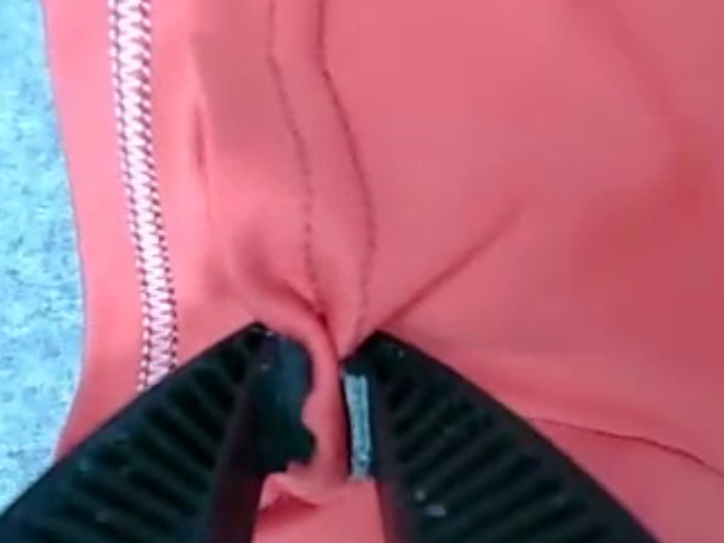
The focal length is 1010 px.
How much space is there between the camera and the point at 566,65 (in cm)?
14.6

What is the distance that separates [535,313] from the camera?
0.162 m

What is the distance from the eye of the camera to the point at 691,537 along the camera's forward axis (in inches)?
7.41

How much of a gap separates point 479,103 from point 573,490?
6.7 cm

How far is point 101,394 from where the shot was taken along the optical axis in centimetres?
17.6

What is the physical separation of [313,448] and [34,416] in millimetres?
90

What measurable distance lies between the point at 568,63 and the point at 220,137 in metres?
0.052

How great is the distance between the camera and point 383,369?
126mm

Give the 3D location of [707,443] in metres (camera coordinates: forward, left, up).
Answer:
(0.176, -0.058, -0.029)

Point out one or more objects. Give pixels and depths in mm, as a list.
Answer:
- red shirt (637, 32): 146 mm

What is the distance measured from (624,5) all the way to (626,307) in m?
0.049

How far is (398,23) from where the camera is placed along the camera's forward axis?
145 mm

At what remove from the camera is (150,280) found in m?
0.164

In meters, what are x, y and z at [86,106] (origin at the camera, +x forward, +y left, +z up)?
(0.152, 0.042, 0.025)

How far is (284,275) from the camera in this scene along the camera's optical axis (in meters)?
0.142
